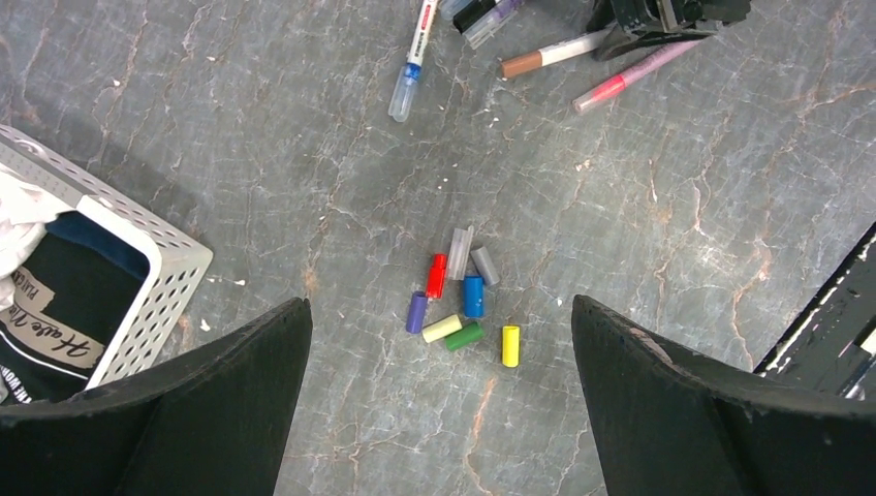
Quick one: is the pen at <406, 85> leftward of the tool tip? Write 1 for yes and 0 for no.
1
Approach-axis distance from fingertips to the pen at <406, 85>, please. Answer in centimetres. A rough figure will do.
23
